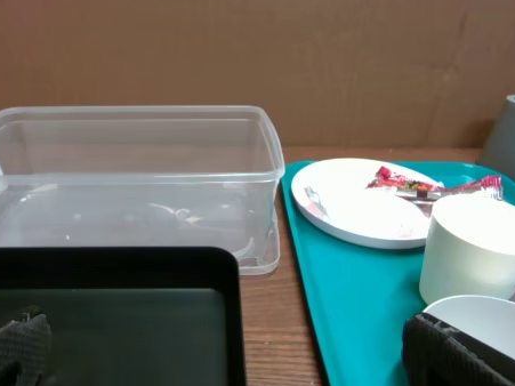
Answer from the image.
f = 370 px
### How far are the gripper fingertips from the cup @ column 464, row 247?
232 mm

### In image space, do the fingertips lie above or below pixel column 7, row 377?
Above

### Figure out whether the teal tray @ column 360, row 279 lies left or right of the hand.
Right

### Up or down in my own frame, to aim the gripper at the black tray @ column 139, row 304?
Down

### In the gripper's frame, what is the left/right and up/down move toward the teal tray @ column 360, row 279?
Right 122 mm, down 146 mm

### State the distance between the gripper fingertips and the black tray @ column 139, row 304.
239 mm

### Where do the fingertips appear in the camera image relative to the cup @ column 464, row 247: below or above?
Below

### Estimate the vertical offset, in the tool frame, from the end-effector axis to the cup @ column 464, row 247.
Down 73 mm

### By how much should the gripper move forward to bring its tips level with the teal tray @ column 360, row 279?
202 mm

